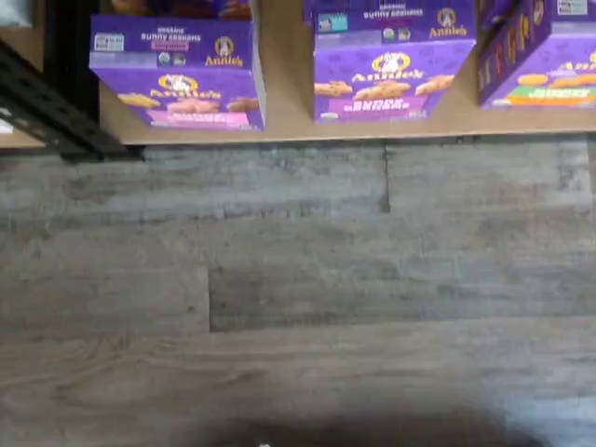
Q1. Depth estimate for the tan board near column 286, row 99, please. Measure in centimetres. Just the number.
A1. 68.0

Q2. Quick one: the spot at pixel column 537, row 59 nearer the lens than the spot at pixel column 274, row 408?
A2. yep

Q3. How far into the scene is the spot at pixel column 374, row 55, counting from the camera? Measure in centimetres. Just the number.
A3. 49.3

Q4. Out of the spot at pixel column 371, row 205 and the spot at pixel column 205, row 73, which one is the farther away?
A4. spot at pixel column 371, row 205

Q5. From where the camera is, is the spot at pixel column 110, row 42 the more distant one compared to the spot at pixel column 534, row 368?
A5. nope

